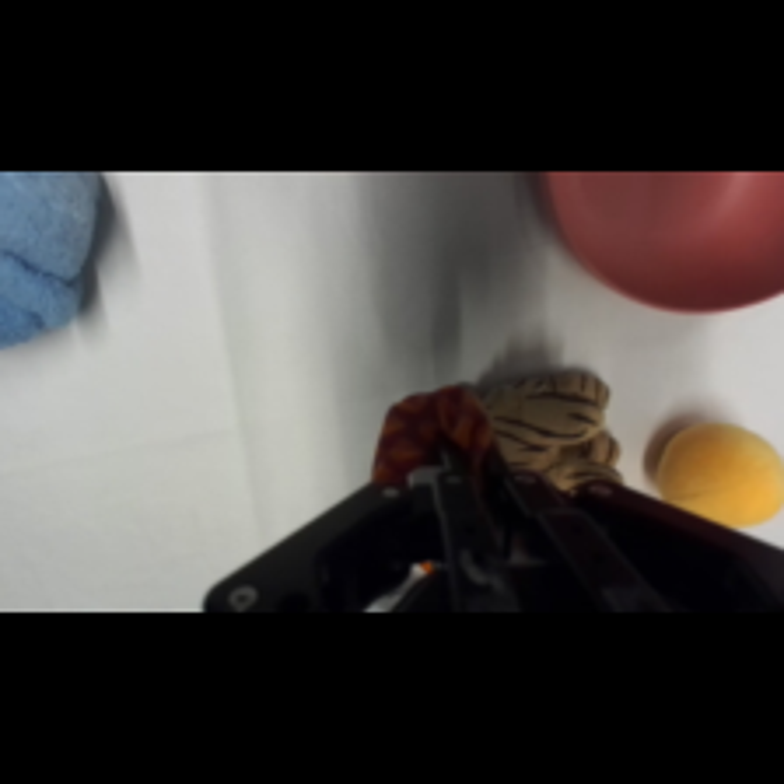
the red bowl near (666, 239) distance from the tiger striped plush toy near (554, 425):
142 mm
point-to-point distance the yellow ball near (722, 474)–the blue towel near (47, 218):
411 mm
